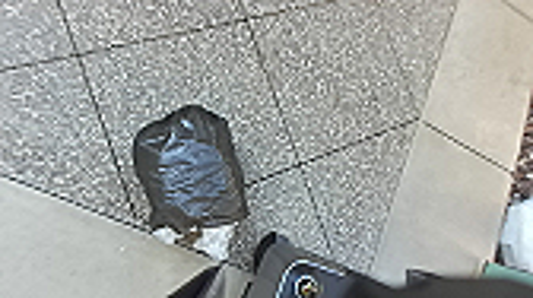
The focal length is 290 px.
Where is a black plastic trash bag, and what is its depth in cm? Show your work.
Location: (191, 169)
Opposite edges: (171, 113), (204, 226)
Size in pixels = √((204 − 171)² + (226 − 113)²) = 118 px
Real size ≈ 29.4 cm
Depth = focal length × real size ÷ size in pixels = 290 × 29.4 ÷ 118 = 72.3 cm
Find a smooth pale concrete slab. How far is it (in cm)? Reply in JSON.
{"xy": [71, 239], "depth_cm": 82.1}
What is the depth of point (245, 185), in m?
0.986
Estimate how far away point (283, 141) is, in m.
1.018
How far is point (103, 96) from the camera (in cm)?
89.8
